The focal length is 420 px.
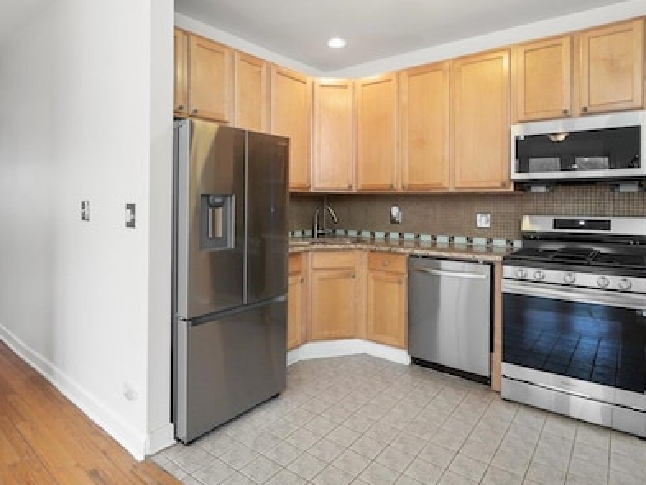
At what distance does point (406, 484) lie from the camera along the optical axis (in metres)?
2.03

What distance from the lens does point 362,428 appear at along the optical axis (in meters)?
2.50

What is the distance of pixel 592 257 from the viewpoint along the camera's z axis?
2.67 m

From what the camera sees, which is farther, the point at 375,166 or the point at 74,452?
the point at 375,166

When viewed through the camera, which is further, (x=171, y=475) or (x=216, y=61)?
(x=216, y=61)

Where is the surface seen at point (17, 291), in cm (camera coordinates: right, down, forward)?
(-249, 38, 349)

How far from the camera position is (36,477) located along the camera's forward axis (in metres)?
2.06

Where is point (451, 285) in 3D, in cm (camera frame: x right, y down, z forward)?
(91, 29, 304)

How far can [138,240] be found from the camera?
83.4 inches

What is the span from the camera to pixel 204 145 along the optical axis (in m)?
2.16

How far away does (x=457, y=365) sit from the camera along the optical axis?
310 centimetres

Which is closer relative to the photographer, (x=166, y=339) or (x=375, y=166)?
(x=166, y=339)

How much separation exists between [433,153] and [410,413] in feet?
6.32

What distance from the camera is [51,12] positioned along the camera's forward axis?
2.78 metres

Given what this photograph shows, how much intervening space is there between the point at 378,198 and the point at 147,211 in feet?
8.12

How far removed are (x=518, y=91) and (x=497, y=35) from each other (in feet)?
2.09

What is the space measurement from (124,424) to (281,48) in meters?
3.03

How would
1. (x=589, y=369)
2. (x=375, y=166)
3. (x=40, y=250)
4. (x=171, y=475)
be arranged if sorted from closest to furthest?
(x=171, y=475), (x=589, y=369), (x=40, y=250), (x=375, y=166)

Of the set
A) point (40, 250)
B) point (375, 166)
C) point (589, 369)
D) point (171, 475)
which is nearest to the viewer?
point (171, 475)

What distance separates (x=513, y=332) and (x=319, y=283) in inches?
57.6

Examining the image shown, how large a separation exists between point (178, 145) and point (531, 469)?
7.78 ft

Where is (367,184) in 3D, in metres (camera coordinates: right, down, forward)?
(0.40, -0.54, 3.77)

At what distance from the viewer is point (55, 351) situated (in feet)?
9.72
